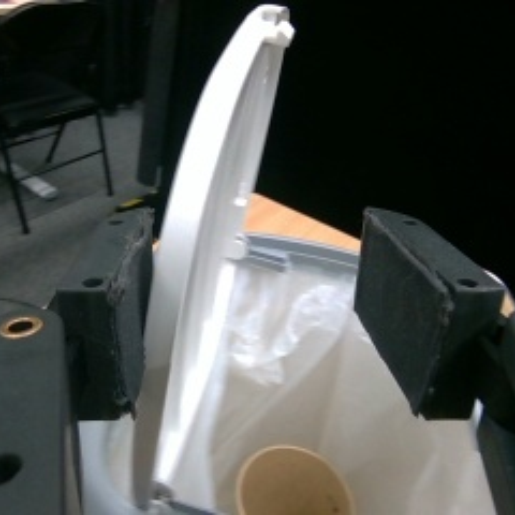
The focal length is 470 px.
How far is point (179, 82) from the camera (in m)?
1.598
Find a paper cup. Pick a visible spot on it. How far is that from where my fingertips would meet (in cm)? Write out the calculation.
Where the fingertips would meet: at (267, 266), depth ~ 11.2 cm
Paper cup: at (292, 483), depth ~ 29.4 cm
Ahead = object depth - fingertip depth = 29.4 - 11.2 = 18.2 cm
Right of the fingertips ~ 3.3 cm
Down from the fingertips ~ 14.1 cm
Total distance = sqrt(ahead**2 + right**2 + down**2) = sqrt(18.2**2 + 3.3**2 + 14.1**2) = 23.3 cm
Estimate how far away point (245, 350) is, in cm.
27.0
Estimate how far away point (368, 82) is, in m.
1.105
